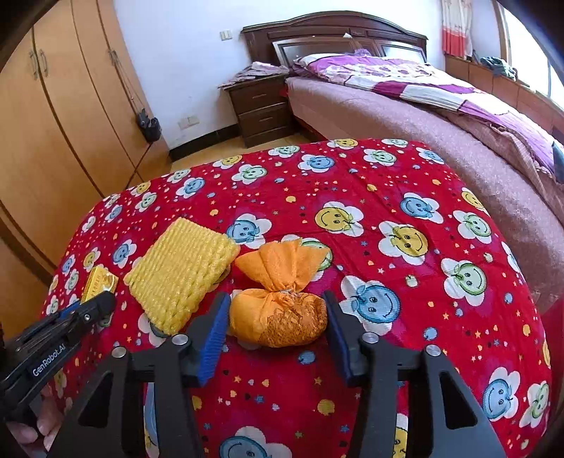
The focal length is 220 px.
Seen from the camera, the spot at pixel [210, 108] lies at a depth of 151.7 cm.
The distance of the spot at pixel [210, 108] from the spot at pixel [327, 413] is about 195.3 cm.
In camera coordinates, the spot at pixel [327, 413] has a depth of 8.0 cm.
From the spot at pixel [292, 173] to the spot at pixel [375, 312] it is 15.6 cm.
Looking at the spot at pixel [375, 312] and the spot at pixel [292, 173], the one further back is the spot at pixel [292, 173].
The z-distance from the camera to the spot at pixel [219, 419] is 8.5 cm.
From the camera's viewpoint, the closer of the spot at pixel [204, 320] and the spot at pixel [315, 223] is the spot at pixel [204, 320].
